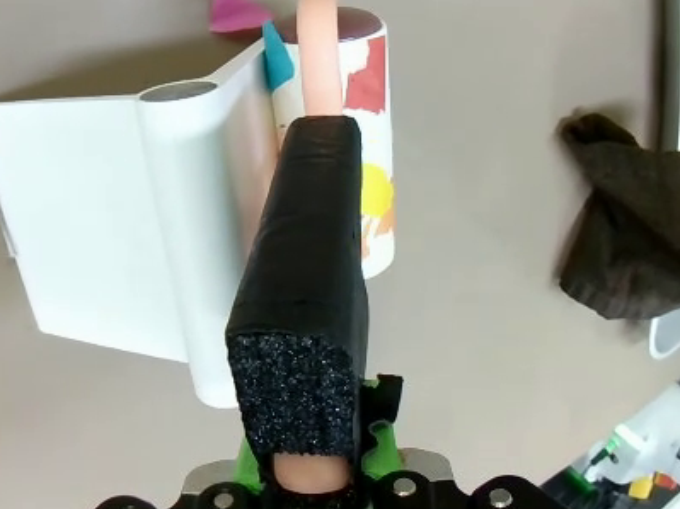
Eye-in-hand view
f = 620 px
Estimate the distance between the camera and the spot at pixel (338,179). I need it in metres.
0.130m
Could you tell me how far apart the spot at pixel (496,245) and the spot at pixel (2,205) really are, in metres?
0.280m
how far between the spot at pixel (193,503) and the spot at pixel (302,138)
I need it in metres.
0.085m
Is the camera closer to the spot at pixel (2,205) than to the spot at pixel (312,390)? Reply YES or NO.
NO
